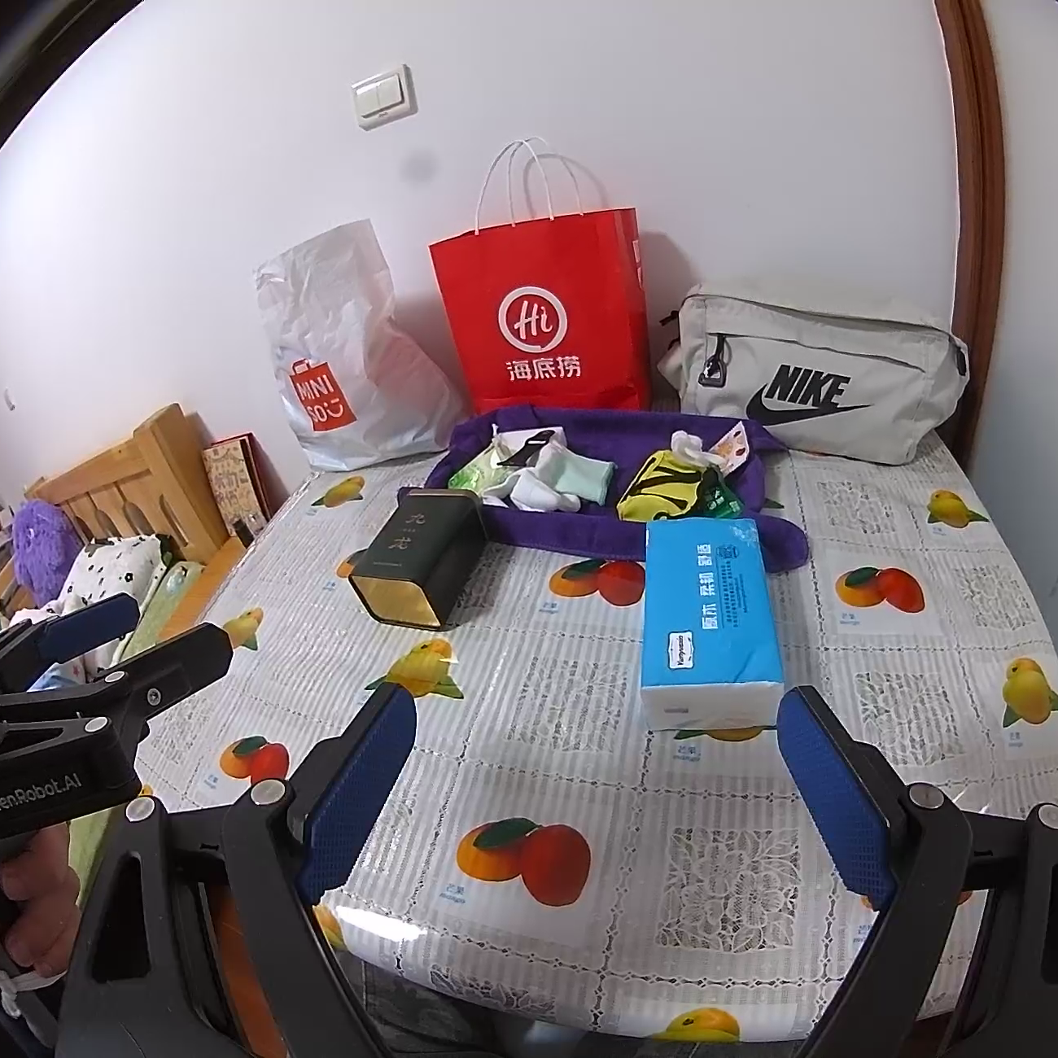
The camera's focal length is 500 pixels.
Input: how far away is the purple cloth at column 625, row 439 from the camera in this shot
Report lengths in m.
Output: Maybe 0.59m.
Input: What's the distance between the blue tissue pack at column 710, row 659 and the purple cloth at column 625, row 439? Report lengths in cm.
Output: Looks like 36cm.
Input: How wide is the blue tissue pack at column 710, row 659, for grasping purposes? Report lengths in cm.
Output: I'd estimate 8cm.
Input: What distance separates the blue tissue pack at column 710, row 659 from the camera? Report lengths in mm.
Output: It's about 290mm away.
